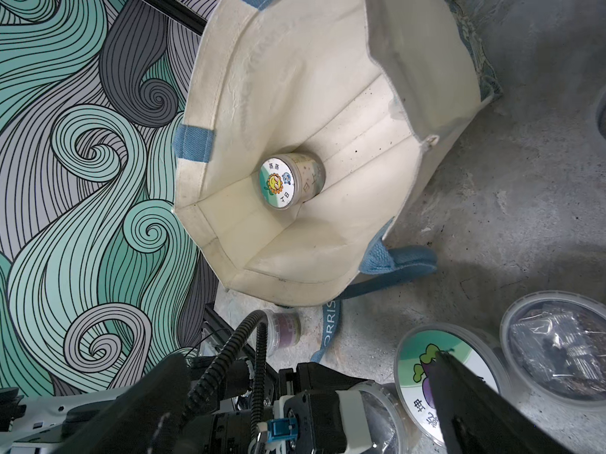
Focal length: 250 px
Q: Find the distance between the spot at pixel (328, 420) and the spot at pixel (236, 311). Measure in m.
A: 0.503
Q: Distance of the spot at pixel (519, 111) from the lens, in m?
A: 0.262
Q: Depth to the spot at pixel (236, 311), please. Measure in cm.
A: 62.5
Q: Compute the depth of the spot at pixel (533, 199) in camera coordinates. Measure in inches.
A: 9.5
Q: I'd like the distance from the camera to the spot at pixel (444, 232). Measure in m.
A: 0.295
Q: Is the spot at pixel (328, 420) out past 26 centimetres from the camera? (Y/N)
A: N
